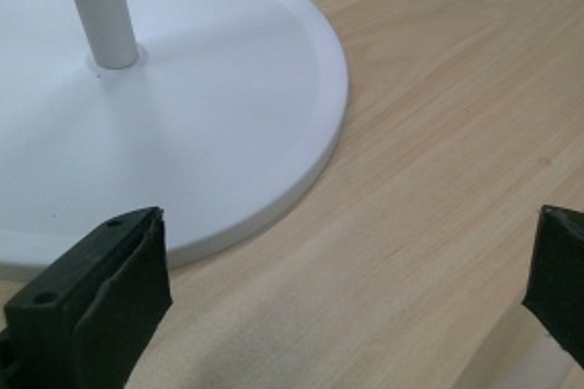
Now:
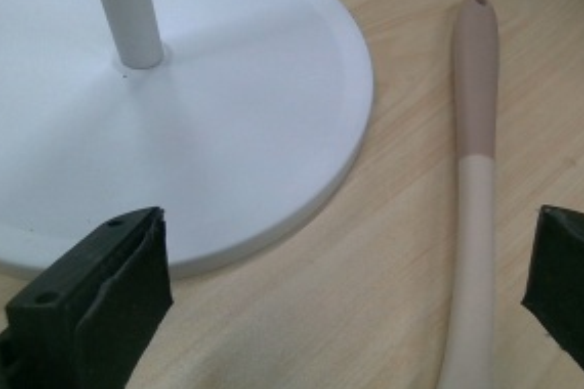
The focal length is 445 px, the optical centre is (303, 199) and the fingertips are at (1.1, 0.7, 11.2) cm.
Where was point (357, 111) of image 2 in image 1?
[331, 110]
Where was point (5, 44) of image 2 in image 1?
out of view
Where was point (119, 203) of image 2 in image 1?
[92, 200]
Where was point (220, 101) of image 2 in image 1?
[194, 100]
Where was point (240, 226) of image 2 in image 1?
[213, 221]
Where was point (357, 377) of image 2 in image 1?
[328, 374]
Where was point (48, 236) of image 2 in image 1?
[11, 230]
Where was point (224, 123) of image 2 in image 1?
[198, 121]
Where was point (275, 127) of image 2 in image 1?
[249, 125]
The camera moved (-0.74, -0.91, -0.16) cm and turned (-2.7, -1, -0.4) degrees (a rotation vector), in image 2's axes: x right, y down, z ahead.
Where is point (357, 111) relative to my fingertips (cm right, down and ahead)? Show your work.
In image 1: (331, 110)
Lens distortion: small
With the camera's turn undone = (331, 110) rotated by (2.7, 1, 0.4) degrees = (340, 88)
Shift in y = 88 - 111 = -23 px
Pixels from centre = 88 - 199 = -111 px
Depth = (focal length * move down - pixels from centre * move ahead) / shift = (445 * (-0.91) - (-111) * (-0.16)) / (-23) = (-404.95 - 17.76) / (-23) = -422.71 / (-23) = 18.4 cm
Right of the camera = (x - centre x) * depth / focal length = (357 - 303) * 18.4 / 445 = 2.2 cm
Down from the camera = (y - centre y) * depth / focal length = (111 - 199) * 18.4 / 445 = -3.6 cm
From the fingertips = (right, down, depth) - fingertips = (2.2, -3.6, 18.4) - (1.1, 0.7, 11.2) = (1.1, -4.3, 7.2) cm
Between the fingers? no
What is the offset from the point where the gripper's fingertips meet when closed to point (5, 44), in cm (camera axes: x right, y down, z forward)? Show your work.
In image 1: out of view, so can't triangulate
Depth by eye ≈ 18.8 cm
Right of the camera ≈ -12.7 cm
Down from the camera ≈ -6.7 cm
From the fingertips = (right, down, depth) - fingertips = (-12.7, -6.7, 18.8) - (1.1, 0.7, 11.2) = (-13.8, -7.4, 7.6) cm
Between the fingers? no
